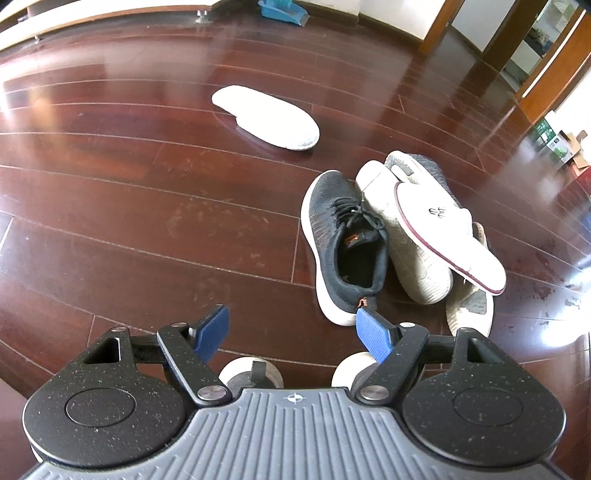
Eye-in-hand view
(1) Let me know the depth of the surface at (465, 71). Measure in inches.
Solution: approx. 48.0 inches
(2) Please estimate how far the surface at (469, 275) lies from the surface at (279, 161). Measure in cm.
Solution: approx. 39.1 centimetres
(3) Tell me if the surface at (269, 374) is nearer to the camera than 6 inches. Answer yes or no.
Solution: no
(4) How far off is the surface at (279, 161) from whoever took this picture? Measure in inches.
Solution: approx. 20.0 inches
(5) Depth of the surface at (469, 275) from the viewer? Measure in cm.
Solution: approx. 37.1 centimetres
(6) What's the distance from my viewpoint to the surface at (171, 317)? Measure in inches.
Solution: approx. 13.9 inches
